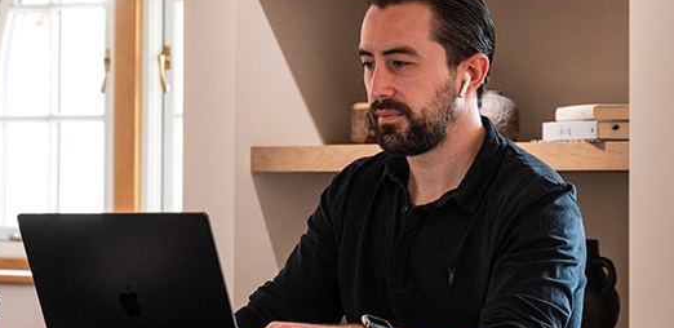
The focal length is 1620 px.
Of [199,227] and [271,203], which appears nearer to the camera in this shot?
[199,227]

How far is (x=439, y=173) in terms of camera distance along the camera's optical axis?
8.78 ft

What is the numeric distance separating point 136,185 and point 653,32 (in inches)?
85.3

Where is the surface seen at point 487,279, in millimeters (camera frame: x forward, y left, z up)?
(2479, -231, -178)

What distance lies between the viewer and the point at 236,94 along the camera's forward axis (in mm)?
4166

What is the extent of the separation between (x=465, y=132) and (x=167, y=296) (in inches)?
30.1

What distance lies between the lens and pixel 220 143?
165 inches

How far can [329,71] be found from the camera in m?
4.43

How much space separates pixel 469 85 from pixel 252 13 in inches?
61.6

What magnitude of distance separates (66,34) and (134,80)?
1.54ft

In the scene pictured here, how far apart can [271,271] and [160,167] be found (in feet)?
3.64

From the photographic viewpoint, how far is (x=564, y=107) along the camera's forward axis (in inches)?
153

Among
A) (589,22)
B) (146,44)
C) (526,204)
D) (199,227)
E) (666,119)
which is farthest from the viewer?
(146,44)

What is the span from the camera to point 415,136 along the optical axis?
264 cm

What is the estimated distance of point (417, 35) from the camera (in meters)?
2.72

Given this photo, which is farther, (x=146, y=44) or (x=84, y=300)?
(x=146, y=44)

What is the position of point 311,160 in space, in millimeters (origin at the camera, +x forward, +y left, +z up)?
(4082, 63, 8)

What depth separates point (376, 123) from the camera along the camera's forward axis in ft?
8.90

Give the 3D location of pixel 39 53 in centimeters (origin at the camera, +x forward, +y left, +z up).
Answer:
(558, 101, 38)

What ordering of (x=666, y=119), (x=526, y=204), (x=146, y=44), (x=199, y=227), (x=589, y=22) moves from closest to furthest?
1. (x=199, y=227)
2. (x=526, y=204)
3. (x=666, y=119)
4. (x=589, y=22)
5. (x=146, y=44)

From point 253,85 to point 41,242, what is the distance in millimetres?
1983

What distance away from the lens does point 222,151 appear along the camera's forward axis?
4198 mm

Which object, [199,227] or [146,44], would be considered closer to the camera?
[199,227]
